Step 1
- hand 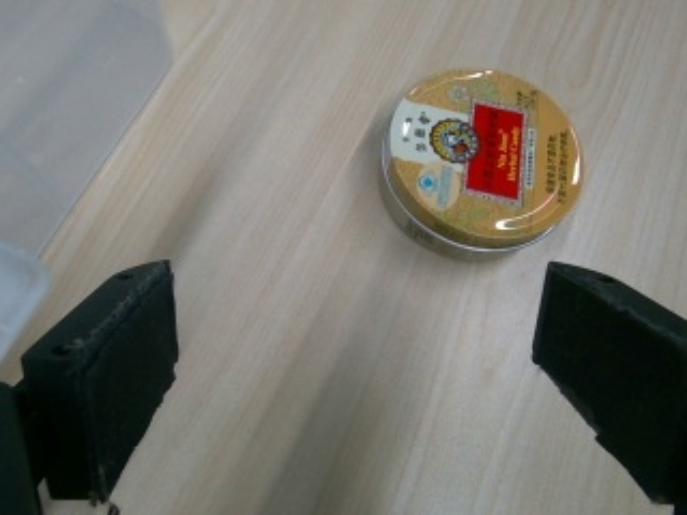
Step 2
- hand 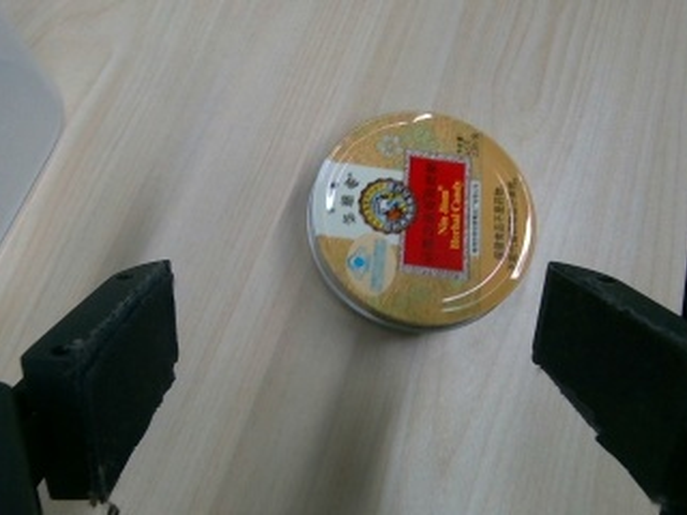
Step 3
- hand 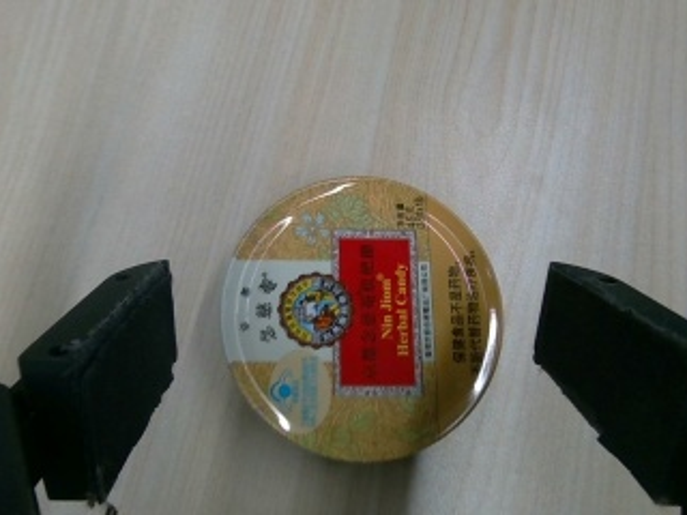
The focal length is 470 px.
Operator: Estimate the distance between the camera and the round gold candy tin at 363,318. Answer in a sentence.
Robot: Looking through the camera, the round gold candy tin at 363,318 is about 11.5 centimeters away.
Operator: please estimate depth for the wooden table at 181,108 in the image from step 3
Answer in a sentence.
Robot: The wooden table at 181,108 in the image from step 3 has a depth from the camera of 14.8 centimeters.
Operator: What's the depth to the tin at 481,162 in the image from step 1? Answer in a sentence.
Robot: From where the picture was taken, the tin at 481,162 in the image from step 1 is about 16.5 centimeters away.
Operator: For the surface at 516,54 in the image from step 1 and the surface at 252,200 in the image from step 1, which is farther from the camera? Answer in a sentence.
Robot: Given the surface at 516,54 in the image from step 1 and the surface at 252,200 in the image from step 1, the farther one from the lens is the surface at 516,54 in the image from step 1.
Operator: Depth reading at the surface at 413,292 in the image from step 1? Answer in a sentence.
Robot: The surface at 413,292 in the image from step 1 has a depth from the camera of 17.3 centimeters.
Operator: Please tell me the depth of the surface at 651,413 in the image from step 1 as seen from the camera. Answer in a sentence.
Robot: Relative to the camera, the surface at 651,413 in the image from step 1 sits at a depth of 7.2 centimeters.
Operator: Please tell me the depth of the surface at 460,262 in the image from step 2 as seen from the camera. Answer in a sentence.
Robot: The distance between the lens and the surface at 460,262 in the image from step 2 is 14.2 centimeters.
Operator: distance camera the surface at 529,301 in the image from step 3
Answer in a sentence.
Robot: From where the picture was taken, the surface at 529,301 in the image from step 3 is about 14.5 centimeters away.
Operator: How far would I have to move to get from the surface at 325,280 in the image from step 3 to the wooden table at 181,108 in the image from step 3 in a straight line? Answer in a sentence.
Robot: The direct distance between the surface at 325,280 in the image from step 3 and the wooden table at 181,108 in the image from step 3 works out to 7.9 centimeters.
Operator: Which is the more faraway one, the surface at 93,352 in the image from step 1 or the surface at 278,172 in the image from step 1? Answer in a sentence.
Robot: When the surface at 93,352 in the image from step 1 and the surface at 278,172 in the image from step 1 are compared by camera distance, the farther is the surface at 278,172 in the image from step 1.
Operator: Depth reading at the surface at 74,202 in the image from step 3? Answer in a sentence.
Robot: The surface at 74,202 in the image from step 3 lies at roughly 13.8 centimeters from the camera.
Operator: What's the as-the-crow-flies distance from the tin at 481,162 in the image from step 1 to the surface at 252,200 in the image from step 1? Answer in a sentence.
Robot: The actual distance between the tin at 481,162 in the image from step 1 and the surface at 252,200 in the image from step 1 is close to 8.5 centimeters.
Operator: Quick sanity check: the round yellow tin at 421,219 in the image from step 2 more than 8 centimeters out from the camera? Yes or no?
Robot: yes
